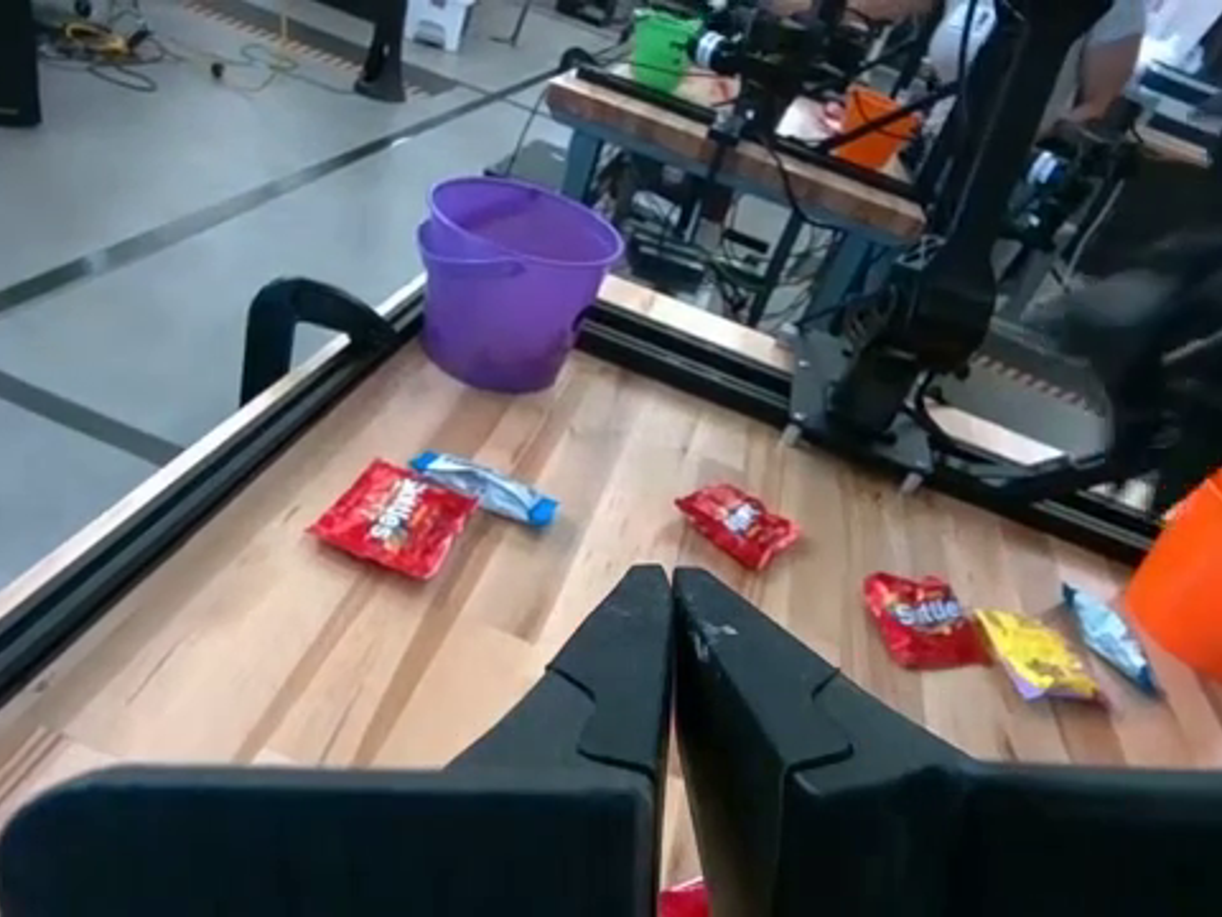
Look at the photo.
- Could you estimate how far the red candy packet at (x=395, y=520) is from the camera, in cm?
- Around 46.1 cm.
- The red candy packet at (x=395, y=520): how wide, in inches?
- Around 2.6 in, I'd say.
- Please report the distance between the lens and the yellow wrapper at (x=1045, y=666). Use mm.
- Approximately 528 mm.
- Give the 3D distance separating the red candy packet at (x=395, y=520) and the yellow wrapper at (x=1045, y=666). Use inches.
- That's roughly 16.5 in.
